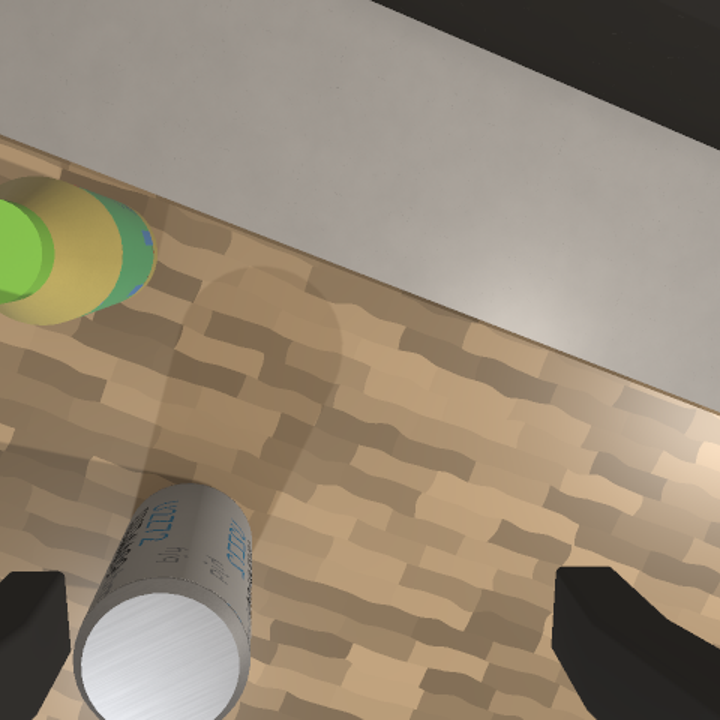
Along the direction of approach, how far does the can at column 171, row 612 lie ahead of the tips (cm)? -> 13.1
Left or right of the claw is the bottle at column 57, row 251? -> left
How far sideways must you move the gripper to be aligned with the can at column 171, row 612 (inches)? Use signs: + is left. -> 2.0
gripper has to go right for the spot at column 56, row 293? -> no
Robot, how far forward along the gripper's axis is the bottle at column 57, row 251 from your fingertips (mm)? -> 114
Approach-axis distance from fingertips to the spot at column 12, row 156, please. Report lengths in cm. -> 25.8
